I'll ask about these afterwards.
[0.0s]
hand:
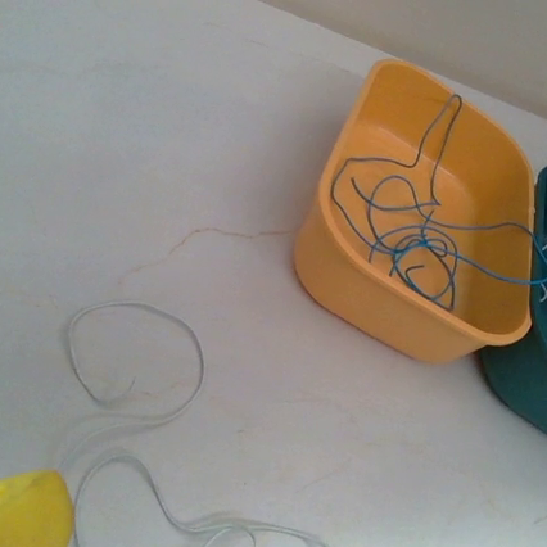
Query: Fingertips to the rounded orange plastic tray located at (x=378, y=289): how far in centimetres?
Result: Approx. 20.2 cm
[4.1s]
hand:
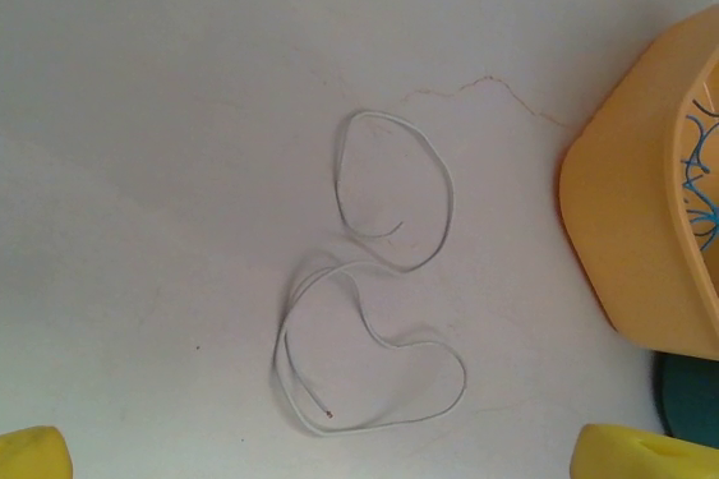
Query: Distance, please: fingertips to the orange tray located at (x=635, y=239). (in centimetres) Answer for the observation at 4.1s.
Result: Approx. 22.2 cm
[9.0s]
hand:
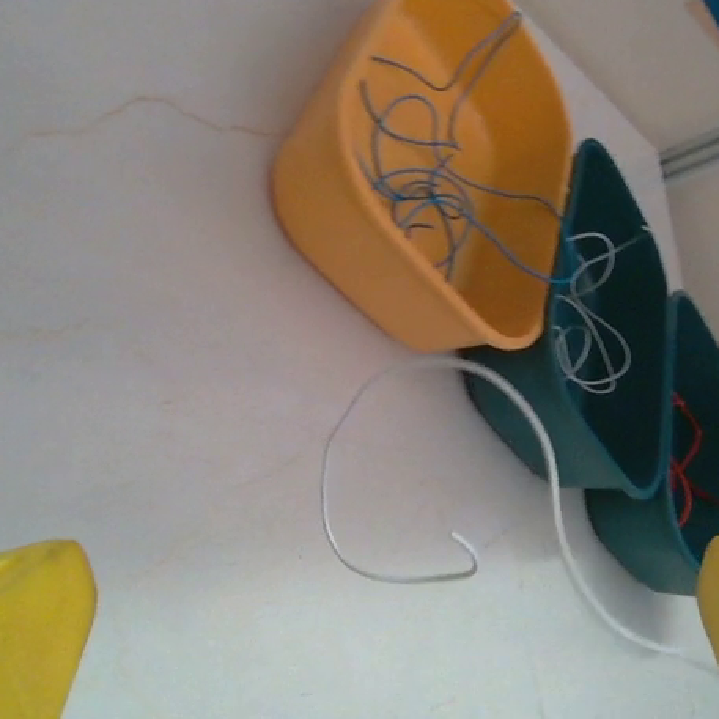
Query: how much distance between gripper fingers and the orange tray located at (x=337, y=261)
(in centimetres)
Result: Approx. 20.8 cm
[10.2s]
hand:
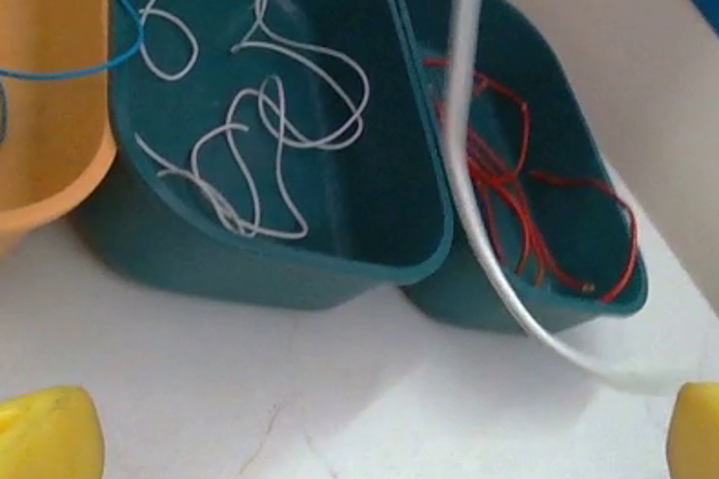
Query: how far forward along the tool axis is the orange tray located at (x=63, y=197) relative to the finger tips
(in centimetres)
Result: Approx. 11.4 cm
